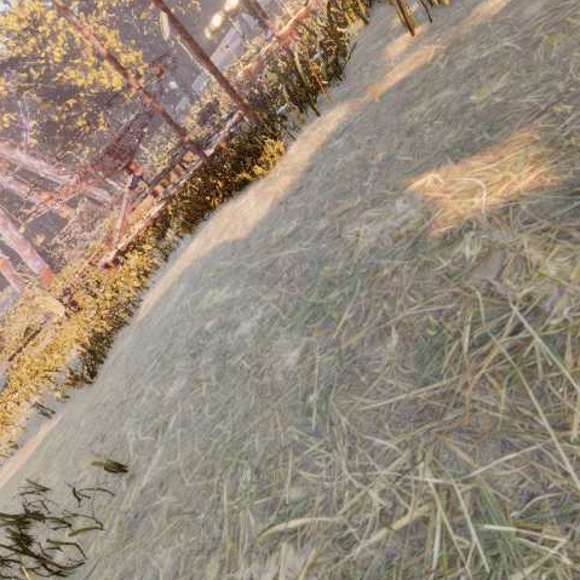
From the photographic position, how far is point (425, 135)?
3.55m

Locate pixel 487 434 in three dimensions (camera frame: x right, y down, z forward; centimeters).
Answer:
(72, 53, 137)

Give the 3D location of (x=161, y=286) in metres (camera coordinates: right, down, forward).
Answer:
(-2.36, -0.05, 7.21)

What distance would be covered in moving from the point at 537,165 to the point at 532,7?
2828mm

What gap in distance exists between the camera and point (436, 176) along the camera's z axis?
9.47 ft

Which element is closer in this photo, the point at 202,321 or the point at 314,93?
the point at 202,321

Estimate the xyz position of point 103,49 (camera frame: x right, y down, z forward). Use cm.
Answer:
(-394, -507, 868)

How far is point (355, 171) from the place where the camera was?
414 centimetres

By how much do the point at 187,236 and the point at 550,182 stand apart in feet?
22.8

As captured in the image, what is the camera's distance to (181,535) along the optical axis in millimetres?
2117

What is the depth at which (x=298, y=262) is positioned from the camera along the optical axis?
3.55 metres

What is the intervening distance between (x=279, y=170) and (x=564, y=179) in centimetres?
483

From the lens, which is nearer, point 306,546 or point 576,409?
point 576,409

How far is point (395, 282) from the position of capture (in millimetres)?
2343

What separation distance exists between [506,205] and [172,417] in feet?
9.34

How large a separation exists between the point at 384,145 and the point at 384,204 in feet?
4.02

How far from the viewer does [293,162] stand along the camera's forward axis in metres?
6.07

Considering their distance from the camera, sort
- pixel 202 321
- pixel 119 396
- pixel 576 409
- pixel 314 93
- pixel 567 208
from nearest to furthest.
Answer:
pixel 576 409 → pixel 567 208 → pixel 202 321 → pixel 119 396 → pixel 314 93

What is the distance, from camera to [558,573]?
3.27 feet

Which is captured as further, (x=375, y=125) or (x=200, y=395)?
(x=375, y=125)

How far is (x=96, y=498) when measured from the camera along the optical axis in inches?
124

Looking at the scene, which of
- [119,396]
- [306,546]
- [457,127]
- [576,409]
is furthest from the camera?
[119,396]

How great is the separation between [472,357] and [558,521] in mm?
676
